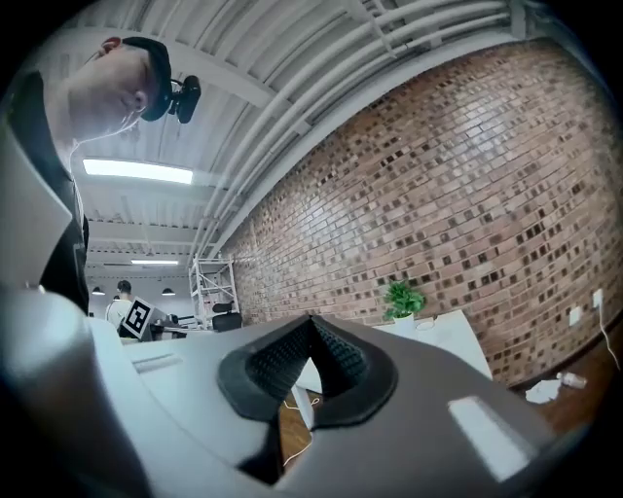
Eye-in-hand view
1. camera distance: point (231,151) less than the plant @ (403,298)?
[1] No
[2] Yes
1
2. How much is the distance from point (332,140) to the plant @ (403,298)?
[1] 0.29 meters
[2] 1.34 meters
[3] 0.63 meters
2
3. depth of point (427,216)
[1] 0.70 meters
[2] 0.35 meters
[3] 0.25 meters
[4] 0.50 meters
1
